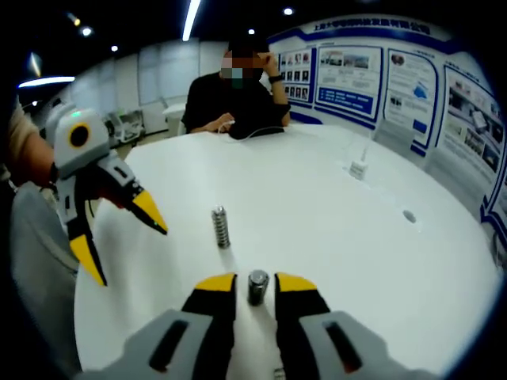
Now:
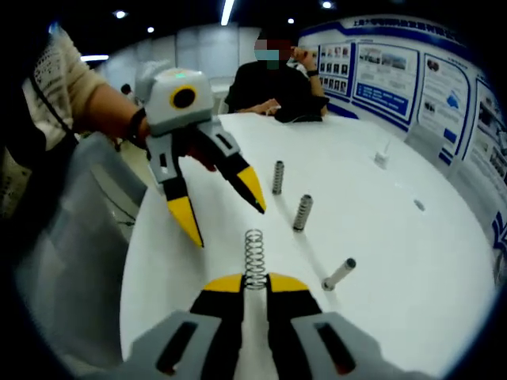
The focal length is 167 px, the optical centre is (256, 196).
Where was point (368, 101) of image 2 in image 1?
[331, 105]
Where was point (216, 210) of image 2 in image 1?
[150, 278]
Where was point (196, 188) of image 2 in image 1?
[129, 244]
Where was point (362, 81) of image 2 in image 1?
[324, 85]
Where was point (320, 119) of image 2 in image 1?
[281, 131]
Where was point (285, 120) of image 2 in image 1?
[240, 137]
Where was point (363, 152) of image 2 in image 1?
[334, 162]
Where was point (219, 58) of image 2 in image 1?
[179, 76]
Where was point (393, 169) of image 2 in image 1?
[373, 179]
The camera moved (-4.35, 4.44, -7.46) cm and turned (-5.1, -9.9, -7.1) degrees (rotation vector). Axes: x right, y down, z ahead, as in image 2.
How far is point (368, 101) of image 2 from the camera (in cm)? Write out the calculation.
In image 1: (331, 105)
Lens distortion: too large to triangulate
Estimated depth ≈ 179.2 cm
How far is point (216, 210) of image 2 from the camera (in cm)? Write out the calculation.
In image 1: (150, 278)
Lens distortion: too large to triangulate
Estimated depth ≈ 24.7 cm
